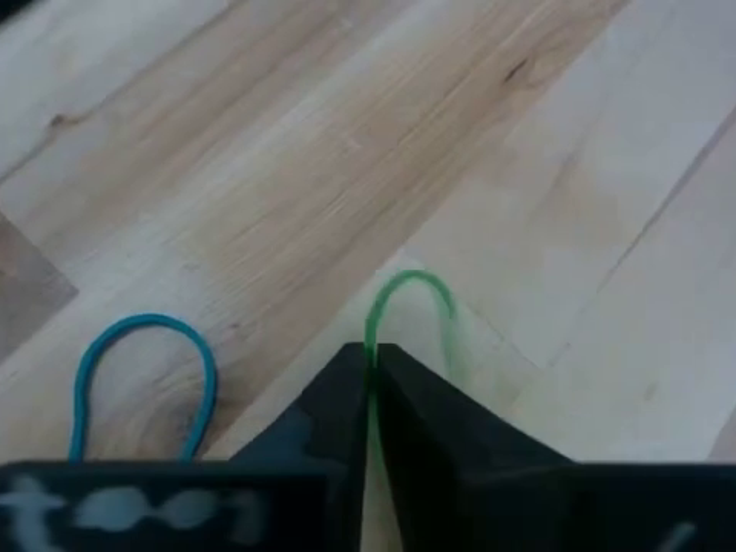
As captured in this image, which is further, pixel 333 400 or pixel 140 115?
pixel 140 115

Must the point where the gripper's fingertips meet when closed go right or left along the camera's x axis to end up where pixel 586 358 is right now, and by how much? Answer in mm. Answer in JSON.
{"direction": "right", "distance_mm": 51}

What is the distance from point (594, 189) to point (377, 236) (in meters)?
0.062

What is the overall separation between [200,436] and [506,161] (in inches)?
3.97

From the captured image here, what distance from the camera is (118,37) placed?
0.120 meters

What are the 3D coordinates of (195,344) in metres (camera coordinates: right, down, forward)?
(-0.038, 0.015, 0.106)

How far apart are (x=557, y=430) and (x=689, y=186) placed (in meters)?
0.080

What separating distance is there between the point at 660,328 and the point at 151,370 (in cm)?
12.3

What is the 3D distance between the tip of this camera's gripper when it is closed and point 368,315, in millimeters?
13

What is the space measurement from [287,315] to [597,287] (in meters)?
0.078

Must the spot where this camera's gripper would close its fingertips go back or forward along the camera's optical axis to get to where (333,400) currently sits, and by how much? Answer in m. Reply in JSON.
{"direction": "back", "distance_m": 0.033}

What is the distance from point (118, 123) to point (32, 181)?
24mm

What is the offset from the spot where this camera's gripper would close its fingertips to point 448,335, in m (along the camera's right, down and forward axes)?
(0.017, -0.006, 0.008)

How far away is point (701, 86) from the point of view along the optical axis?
15.4 cm

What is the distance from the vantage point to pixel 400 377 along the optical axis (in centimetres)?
8.8

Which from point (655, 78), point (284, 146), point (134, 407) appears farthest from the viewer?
point (655, 78)

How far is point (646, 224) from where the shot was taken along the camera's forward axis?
5.41 inches

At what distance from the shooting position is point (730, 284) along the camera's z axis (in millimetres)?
138

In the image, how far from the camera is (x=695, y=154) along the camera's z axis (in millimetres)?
147

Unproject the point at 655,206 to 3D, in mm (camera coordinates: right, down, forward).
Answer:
(77, -19, 140)

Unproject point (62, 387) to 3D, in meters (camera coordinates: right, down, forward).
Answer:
(-0.064, 0.023, 0.098)

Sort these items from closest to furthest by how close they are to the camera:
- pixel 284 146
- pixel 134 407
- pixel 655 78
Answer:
1. pixel 134 407
2. pixel 284 146
3. pixel 655 78

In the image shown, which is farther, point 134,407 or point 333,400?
point 134,407

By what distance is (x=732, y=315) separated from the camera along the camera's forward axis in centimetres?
13.6

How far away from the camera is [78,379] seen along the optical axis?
0.322ft

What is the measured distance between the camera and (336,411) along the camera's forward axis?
7.3 centimetres
